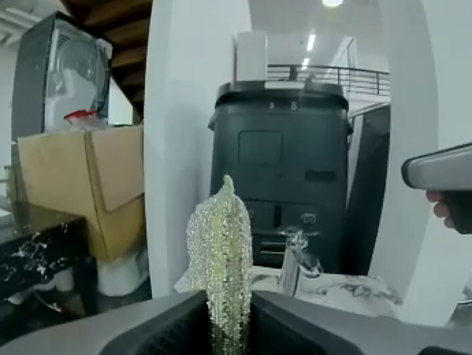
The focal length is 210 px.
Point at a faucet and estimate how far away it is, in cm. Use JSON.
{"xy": [297, 252], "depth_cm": 37.2}
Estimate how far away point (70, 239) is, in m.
0.581
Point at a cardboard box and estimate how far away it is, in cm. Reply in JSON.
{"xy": [84, 185], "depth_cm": 60.0}
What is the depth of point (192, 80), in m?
0.913
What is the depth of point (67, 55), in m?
1.049
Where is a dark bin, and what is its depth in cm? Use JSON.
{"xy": [294, 159], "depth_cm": 72.8}
